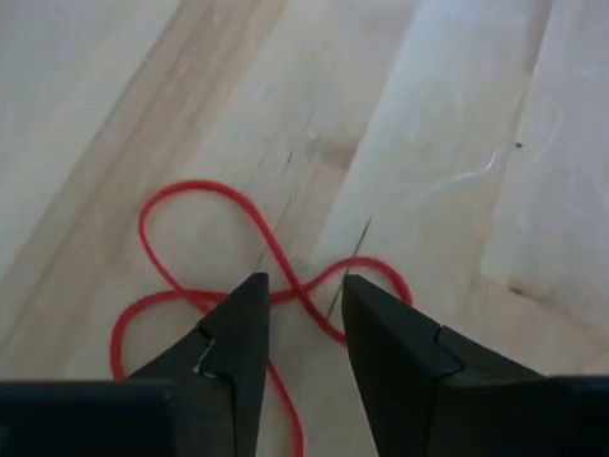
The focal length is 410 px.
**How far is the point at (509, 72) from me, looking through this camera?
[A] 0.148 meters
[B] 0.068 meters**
A

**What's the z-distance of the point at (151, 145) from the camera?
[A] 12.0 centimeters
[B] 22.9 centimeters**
A

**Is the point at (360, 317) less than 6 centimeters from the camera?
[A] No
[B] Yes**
A

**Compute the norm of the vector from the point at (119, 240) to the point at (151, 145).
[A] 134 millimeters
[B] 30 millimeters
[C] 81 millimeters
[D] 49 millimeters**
B

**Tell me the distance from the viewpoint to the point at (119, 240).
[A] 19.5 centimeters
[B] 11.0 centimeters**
B

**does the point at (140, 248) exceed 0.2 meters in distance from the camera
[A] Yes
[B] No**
B

